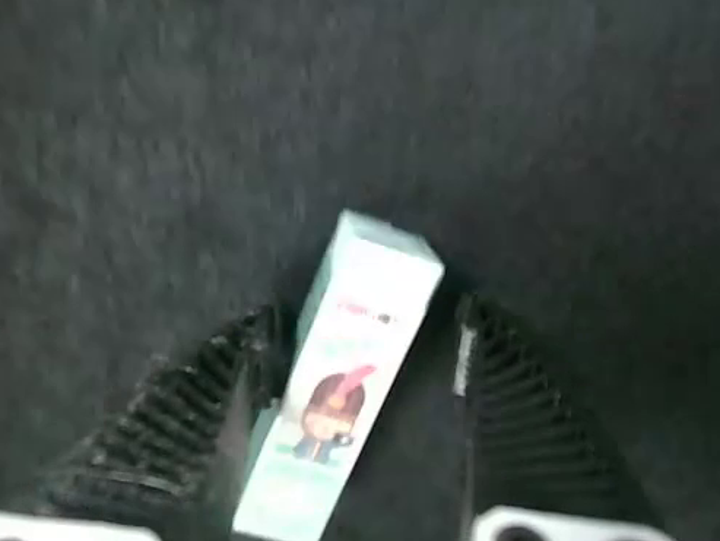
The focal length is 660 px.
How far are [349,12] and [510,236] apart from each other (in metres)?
0.046

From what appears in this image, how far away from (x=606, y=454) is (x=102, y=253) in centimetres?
8.9

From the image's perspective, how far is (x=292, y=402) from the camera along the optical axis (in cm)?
11.7

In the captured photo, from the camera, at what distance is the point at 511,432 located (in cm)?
10.0

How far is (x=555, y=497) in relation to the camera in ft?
0.293

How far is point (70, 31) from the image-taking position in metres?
0.104

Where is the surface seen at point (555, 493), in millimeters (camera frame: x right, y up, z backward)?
(26, -29, -90)

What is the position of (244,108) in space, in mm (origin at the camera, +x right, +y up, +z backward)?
(-19, 27, -108)

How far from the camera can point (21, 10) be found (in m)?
0.103

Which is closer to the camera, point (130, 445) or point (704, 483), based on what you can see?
point (130, 445)

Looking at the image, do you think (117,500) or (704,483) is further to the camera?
(704,483)

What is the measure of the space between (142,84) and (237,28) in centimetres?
1.9

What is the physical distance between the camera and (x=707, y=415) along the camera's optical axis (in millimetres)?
130

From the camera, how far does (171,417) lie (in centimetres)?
10.0

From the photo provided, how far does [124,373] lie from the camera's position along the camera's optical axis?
129 mm

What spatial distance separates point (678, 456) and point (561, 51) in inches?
3.24

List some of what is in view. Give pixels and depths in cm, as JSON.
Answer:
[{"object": "small teal box", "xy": [345, 363], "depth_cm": 11.5}]
